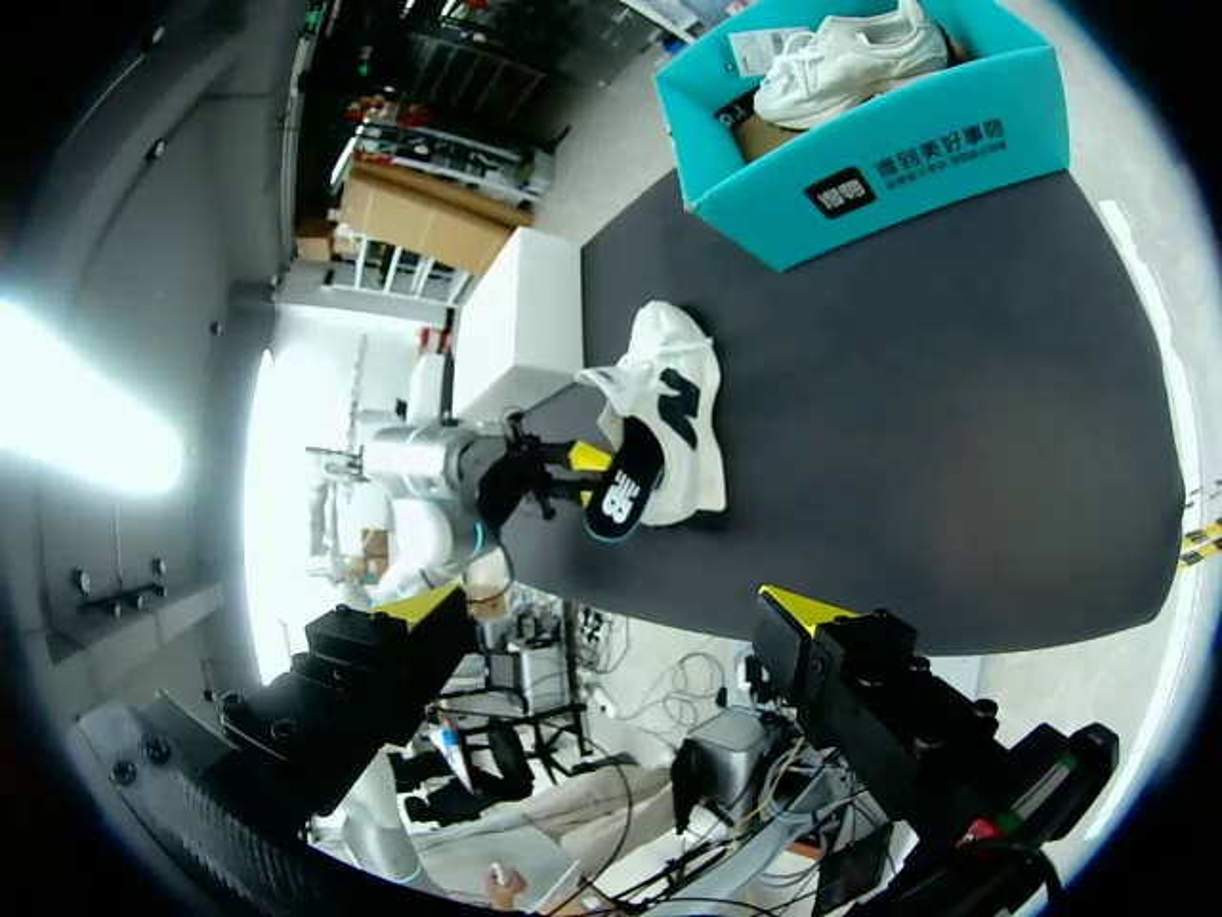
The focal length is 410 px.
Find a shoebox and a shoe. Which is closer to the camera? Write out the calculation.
Shoebox: at (905, 176), depth ≈ 21.8 cm
Shoe: at (663, 383), depth ≈ 45.4 cm
Depths: 21.8 < 45.4
Answer: shoebox
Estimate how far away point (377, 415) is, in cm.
364.2
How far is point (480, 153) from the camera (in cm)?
271.9
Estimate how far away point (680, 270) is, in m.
0.539
